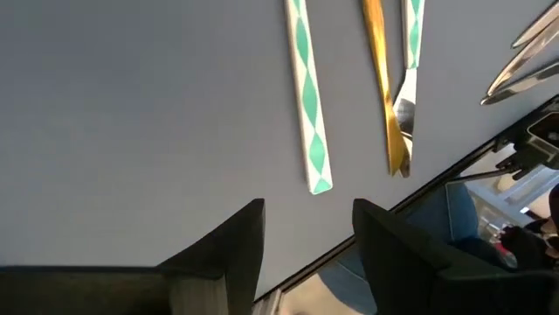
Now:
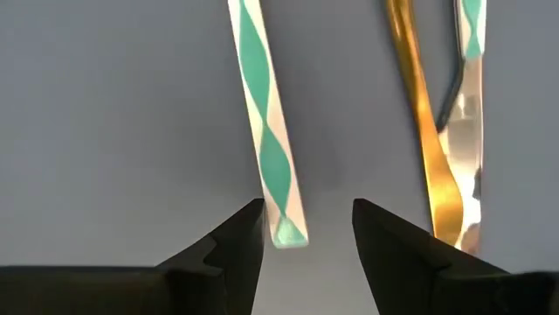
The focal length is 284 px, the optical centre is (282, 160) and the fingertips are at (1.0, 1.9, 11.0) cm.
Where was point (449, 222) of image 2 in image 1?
[398, 164]
